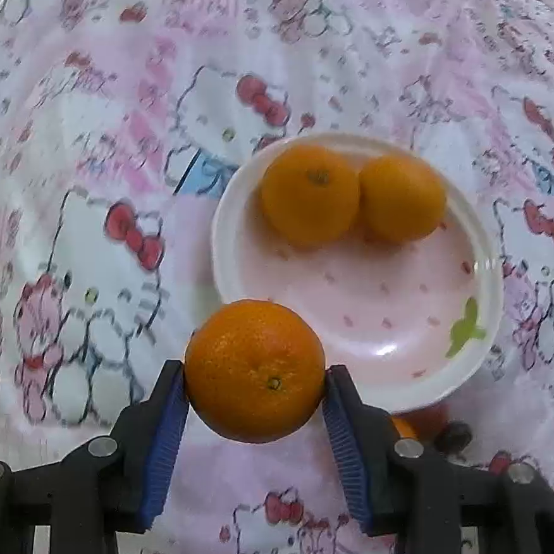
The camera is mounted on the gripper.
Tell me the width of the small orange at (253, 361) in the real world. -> approximately 41 mm
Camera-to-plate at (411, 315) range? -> approximately 244 mm
